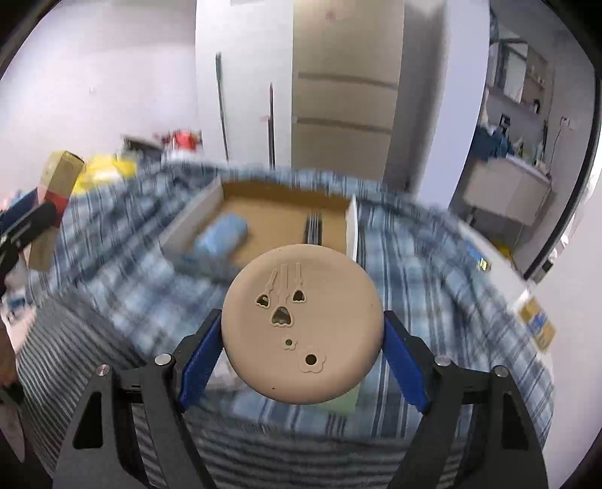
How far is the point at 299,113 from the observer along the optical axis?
1037mm

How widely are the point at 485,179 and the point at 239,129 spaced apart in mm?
1804

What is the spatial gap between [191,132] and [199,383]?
3.524 m

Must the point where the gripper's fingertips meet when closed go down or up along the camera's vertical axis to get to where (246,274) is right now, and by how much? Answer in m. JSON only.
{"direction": "up", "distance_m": 0.026}

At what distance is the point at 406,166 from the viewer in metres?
1.486

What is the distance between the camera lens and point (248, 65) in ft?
4.106

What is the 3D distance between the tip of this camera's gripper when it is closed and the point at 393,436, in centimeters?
15.9

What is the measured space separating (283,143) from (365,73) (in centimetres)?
79.0

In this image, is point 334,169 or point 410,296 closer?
point 410,296

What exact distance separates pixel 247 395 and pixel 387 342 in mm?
153

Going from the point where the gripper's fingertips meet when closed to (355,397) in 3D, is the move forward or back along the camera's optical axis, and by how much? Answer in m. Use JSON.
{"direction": "forward", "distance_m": 0.045}

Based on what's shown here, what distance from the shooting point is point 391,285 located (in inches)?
11.19

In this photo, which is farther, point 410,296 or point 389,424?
point 410,296

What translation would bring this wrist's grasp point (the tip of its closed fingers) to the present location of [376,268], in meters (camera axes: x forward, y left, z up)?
(0.176, -0.104, 0.012)

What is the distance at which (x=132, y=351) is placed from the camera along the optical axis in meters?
0.172

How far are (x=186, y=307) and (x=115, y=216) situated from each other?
29.7cm

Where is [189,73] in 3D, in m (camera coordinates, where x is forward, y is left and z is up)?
(2.214, 1.526, 2.450)

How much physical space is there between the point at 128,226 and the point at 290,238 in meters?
0.286

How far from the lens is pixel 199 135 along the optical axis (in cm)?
281.4

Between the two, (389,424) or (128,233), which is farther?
(128,233)

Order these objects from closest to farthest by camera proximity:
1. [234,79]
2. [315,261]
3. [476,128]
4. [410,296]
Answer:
[315,261]
[410,296]
[476,128]
[234,79]

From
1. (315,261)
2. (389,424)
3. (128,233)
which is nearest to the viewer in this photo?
(315,261)

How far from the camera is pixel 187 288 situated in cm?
26.4

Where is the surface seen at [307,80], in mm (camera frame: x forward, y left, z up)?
(905, -37, 833)

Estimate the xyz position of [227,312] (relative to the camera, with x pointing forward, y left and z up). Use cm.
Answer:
(9.9, 3.3, -2.7)

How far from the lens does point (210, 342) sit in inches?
3.44

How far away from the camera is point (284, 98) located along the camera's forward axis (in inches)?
49.46
